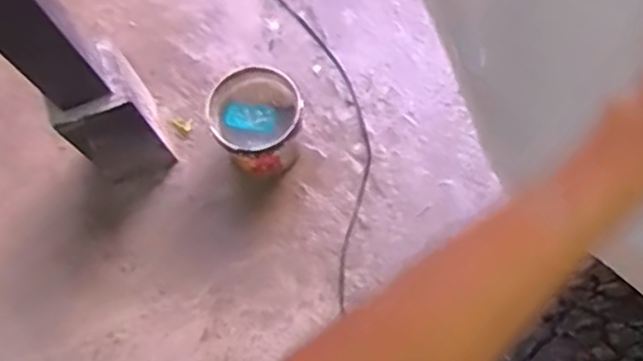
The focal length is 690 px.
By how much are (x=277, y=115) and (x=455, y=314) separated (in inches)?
49.34

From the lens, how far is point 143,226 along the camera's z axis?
5.546 ft

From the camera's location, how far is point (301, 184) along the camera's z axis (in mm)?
1672

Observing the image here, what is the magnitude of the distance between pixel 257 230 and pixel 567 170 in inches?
52.72

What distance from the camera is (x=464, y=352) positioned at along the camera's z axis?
363 millimetres

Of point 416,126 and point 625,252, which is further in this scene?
point 416,126

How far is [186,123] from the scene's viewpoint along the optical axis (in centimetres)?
176.6

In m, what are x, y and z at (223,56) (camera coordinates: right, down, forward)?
(-0.252, -0.325, 1.816)

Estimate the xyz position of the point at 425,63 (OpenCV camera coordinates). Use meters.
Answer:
(0.262, -0.294, 1.702)

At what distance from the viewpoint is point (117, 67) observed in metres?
1.430

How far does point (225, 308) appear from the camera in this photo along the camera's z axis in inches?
59.62

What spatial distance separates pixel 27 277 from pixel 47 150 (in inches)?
12.37

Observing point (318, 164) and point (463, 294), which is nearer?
point (463, 294)

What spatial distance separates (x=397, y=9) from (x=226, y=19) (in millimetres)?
442

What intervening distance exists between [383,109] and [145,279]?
0.696m

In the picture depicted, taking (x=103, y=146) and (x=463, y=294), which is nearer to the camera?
(x=463, y=294)

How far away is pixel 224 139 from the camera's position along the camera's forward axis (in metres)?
1.556

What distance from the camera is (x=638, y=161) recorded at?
0.341m

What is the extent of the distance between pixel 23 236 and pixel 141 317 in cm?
39.1

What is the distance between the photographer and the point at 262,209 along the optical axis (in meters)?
1.674

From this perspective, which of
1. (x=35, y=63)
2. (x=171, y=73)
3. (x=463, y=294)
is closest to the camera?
(x=463, y=294)

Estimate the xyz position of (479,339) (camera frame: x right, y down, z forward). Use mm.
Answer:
(85, 85, 362)

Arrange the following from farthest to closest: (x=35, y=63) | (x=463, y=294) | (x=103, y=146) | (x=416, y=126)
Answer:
1. (x=416, y=126)
2. (x=103, y=146)
3. (x=35, y=63)
4. (x=463, y=294)
